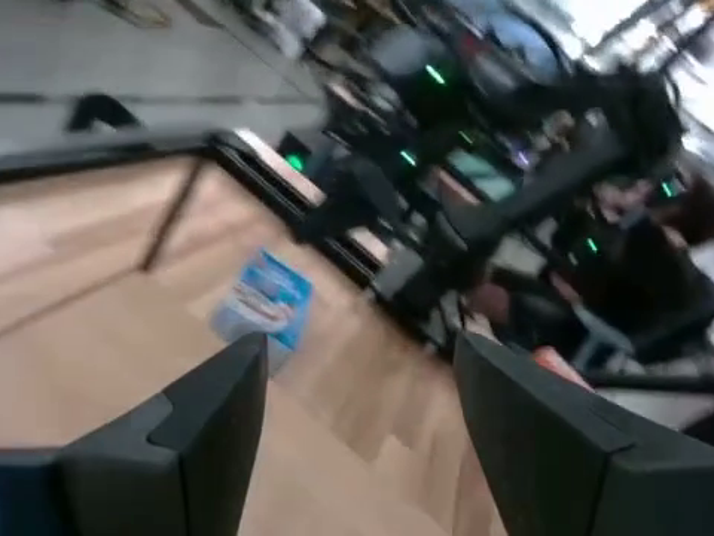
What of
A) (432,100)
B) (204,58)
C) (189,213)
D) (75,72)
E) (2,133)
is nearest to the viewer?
(432,100)

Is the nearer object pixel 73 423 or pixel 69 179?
pixel 73 423

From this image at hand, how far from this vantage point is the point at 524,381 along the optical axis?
8.0cm

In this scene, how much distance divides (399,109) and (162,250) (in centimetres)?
26.8

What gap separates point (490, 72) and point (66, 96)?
230.1 centimetres

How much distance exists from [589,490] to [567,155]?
59.0 centimetres

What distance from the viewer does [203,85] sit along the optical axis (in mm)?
3214

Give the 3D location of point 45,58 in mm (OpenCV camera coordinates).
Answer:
(-1525, -1023, 2241)

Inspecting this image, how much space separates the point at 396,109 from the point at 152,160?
1.047 ft

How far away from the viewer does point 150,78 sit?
282.3 centimetres

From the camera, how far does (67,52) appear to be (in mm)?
2424

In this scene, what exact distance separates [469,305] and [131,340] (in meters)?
0.498

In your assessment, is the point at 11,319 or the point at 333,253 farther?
the point at 333,253

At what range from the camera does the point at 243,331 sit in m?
0.412

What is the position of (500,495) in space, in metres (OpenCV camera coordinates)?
(0.025, 0.040, 0.086)

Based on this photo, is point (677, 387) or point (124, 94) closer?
point (677, 387)

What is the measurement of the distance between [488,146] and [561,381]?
1.437 feet

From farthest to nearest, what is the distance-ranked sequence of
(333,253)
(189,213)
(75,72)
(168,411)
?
(75,72), (333,253), (189,213), (168,411)

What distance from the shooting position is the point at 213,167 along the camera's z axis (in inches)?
26.42

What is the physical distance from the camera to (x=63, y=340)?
0.280 metres

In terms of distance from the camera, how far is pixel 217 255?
526 millimetres

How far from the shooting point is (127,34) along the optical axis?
3.072 m

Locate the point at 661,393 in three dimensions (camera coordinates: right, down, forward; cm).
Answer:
(37.5, 15.6, 61.7)
